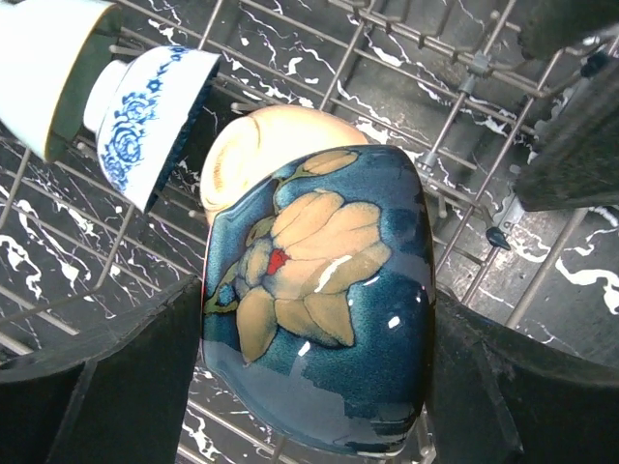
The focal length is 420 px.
1. Please report the distance between the lens and the spot at pixel (523, 87). Answer in a sentence.
From the lens, the spot at pixel (523, 87) is about 0.281 m away.
2. Tell me the distance from the viewpoint to the spot at pixel (46, 187). Answer in a sentence.
The spot at pixel (46, 187) has a depth from the camera of 0.397 m.
3. Estimate the camera's range to the spot at pixel (181, 43). Answer in a sentence.
The distance between the lens and the spot at pixel (181, 43) is 0.366 m.
4. What distance separates the spot at pixel (168, 89) from the camera? Answer in a sentence.
Measured from the camera, the spot at pixel (168, 89) is 0.233 m away.
5. What's the camera's distance to the spot at pixel (205, 65)? Answer in a sentence.
The distance from the camera to the spot at pixel (205, 65) is 0.244 m.
6. distance from the spot at pixel (46, 187) to the spot at pixel (19, 50)? Answer in a sentence.
A string stretched from the spot at pixel (46, 187) to the spot at pixel (19, 50) would measure 0.181 m.
7. Compare the spot at pixel (19, 50) with the spot at pixel (224, 120): which one is closer to the camera? Answer in a sentence.
Depth-wise, of the spot at pixel (19, 50) and the spot at pixel (224, 120), the nearer is the spot at pixel (19, 50).
8. distance the spot at pixel (205, 65) and the spot at pixel (181, 43)
Answer in a sentence.
The spot at pixel (181, 43) lies at a distance from the spot at pixel (205, 65) of about 0.148 m.
